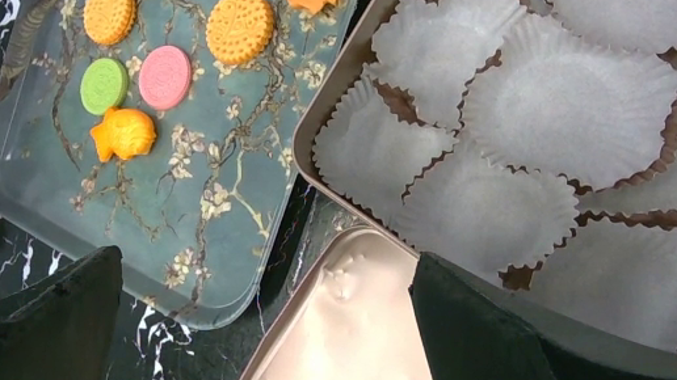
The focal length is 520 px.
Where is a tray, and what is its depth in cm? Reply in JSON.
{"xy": [190, 210], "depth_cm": 34.9}
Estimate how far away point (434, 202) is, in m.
0.25
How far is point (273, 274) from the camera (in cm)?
32.1
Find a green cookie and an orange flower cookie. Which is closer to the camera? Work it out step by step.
Green cookie: pixel (102, 81), depth ≈ 38.7 cm
Orange flower cookie: pixel (240, 25), depth ≈ 32.7 cm
Depths: 32.7 < 38.7
Closer to the camera: orange flower cookie
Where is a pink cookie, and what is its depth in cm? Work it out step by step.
Location: (167, 71)
Edges: (165, 46), (165, 109)
Span in the image = 109 - 46 = 63 px
Physical span ≈ 4.5 cm
Depth = focal length * physical span / span in the image = 520 * 4.5 / 63 = 37.1 cm
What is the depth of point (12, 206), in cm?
43.8
